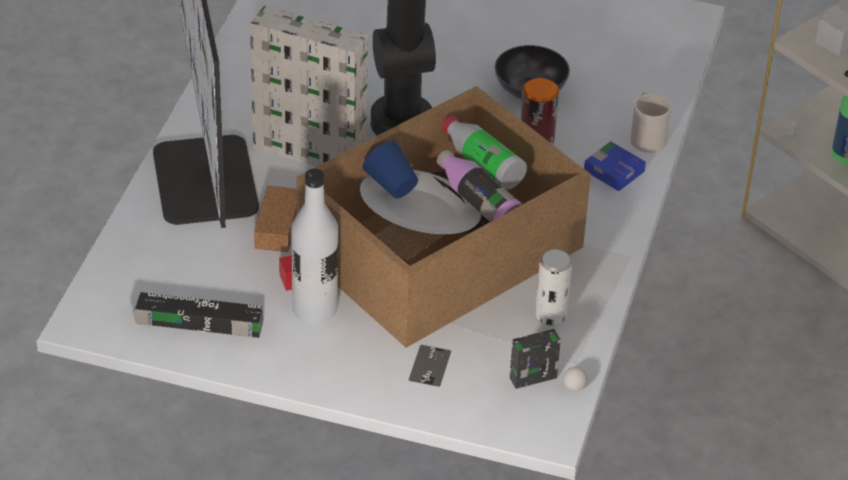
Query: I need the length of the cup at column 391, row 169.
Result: 0.1 m.
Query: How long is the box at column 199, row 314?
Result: 0.2 m.
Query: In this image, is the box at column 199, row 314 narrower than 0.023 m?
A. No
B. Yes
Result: A
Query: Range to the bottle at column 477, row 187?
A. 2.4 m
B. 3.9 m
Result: B
